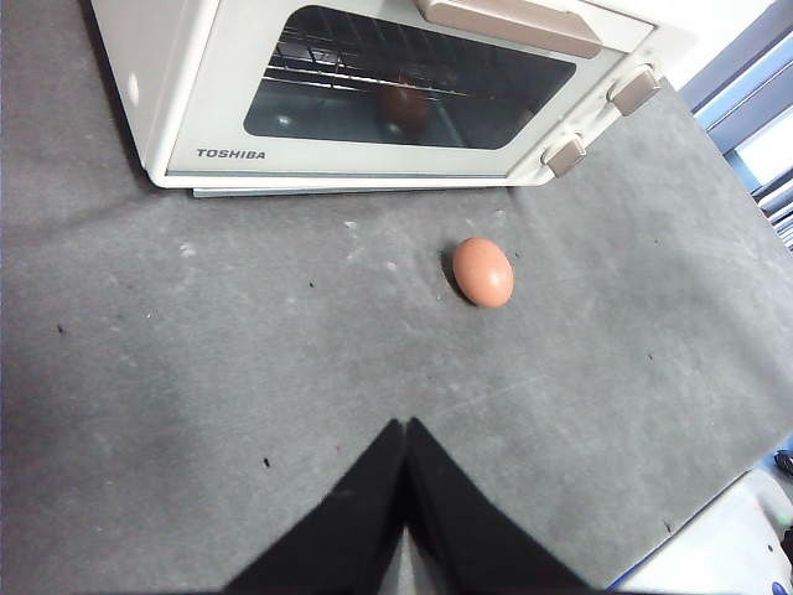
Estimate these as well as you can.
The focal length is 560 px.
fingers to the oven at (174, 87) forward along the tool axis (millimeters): 184
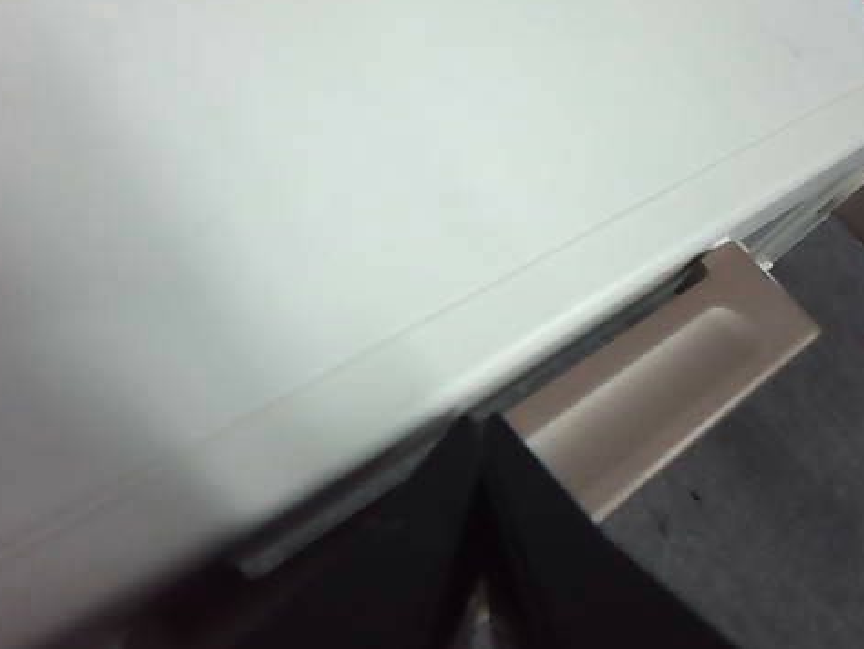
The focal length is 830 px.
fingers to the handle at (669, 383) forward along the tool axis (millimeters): 26
